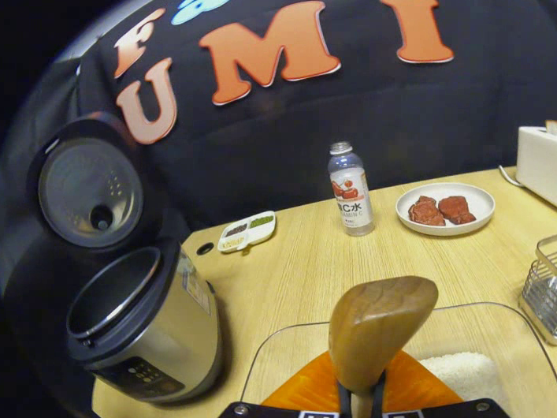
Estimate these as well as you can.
<question>For this image, determine the depth of the spot at (441, 123). (in mm) No need to be exact. Leave out the unit.</question>
<answer>540</answer>
<question>For the spot at (344, 385) and the spot at (276, 181), which is farther from the camera?</question>
<answer>spot at (276, 181)</answer>
<question>camera to the spot at (425, 201) distance pls
(in mm) No need to be exact. Leave out the unit.</question>
<answer>443</answer>
<question>Which sits in front relative to the camera, the spot at (496, 102) or the spot at (525, 181)?</question>
<answer>spot at (525, 181)</answer>
<question>What's the distance to the spot at (313, 149) from the camera position? (in mm) No need to be exact. Leave out the unit.</question>
<answer>673</answer>
